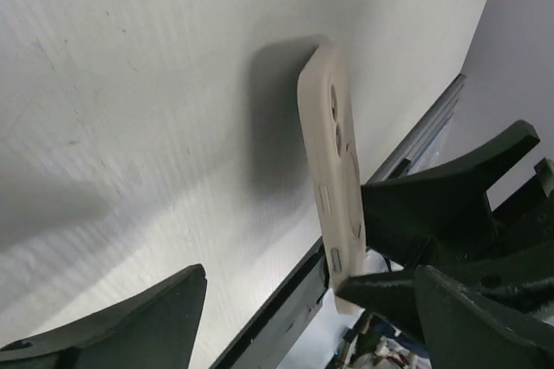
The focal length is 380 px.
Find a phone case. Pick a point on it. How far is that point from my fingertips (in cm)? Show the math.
Where the fingertips would meet: at (309, 272), depth ≈ 14.9 cm
Phone case: at (325, 108), depth ≈ 16.3 cm
Forward = object depth − fingertip depth = 16.3 − 14.9 = 1.4 cm
Right of the fingertips ≈ 0.7 cm
Down from the fingertips ≈ -6.8 cm
Total distance = √(forward² + right² + down²) = √(1.4² + 0.7² + (-6.8)²) = 7.0 cm
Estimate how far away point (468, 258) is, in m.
0.246
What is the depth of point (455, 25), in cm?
40.7
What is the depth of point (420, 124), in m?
0.530
